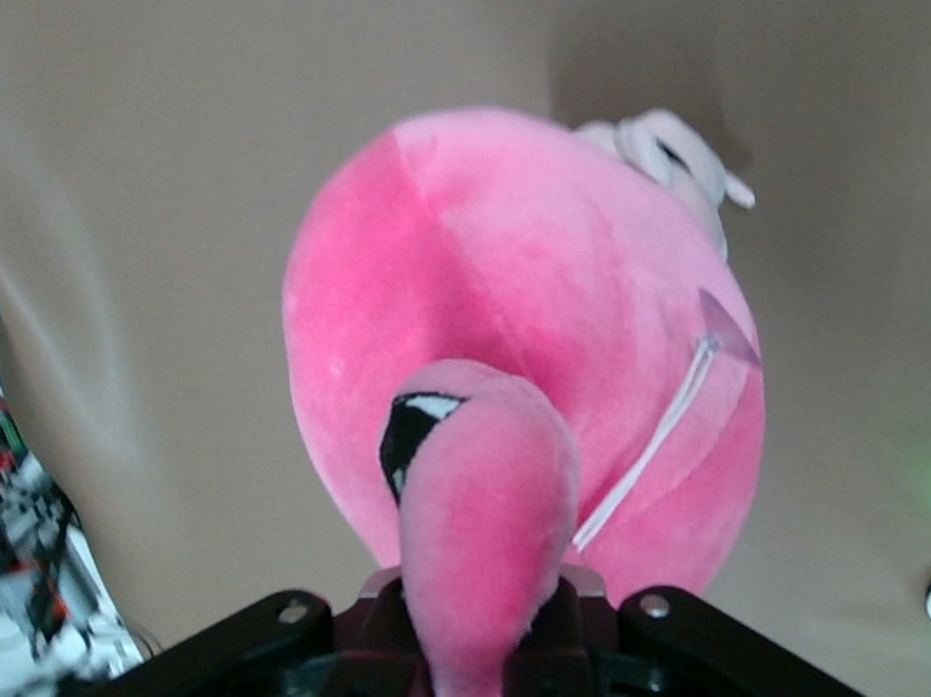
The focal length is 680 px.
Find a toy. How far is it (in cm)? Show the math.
Location: (523, 342)
Edges: (323, 478), (726, 266)
Span in pixels = sqrt((726 - 323)^2 + (478 - 266)^2) = 455 px
Real span: about 11.2 cm
Depth = focal length * real span / span in pixels = 680 * 11.2 / 455 = 16.7 cm
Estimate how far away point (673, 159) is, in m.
0.49
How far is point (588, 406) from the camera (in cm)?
16.1
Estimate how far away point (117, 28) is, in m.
0.46
